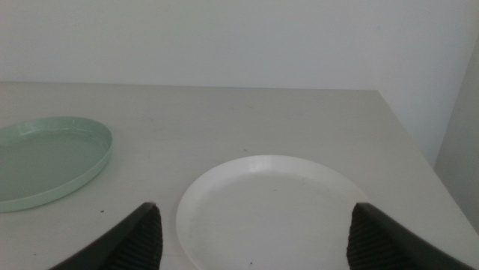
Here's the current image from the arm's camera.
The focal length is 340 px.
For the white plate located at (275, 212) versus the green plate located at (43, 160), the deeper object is the green plate.
